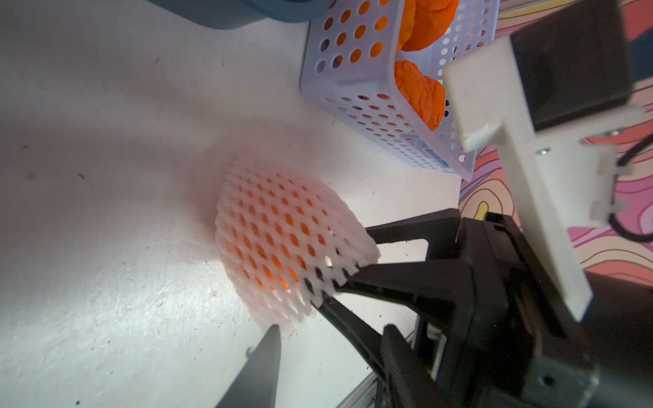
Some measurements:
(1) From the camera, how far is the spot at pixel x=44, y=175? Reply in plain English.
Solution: The camera sees the spot at pixel x=44, y=175 at a depth of 9.7 centimeters.
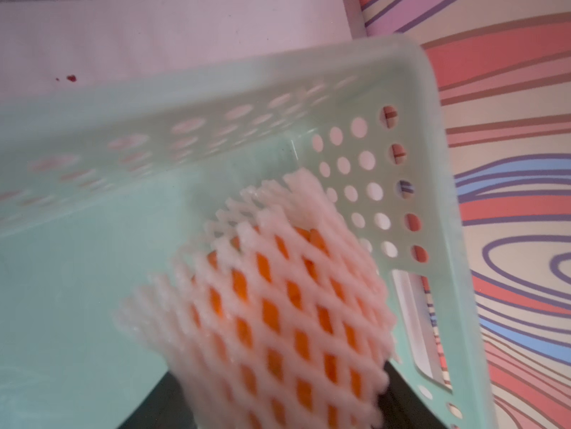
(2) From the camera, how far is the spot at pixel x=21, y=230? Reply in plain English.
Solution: The camera sees the spot at pixel x=21, y=230 at a depth of 9.2 centimeters.
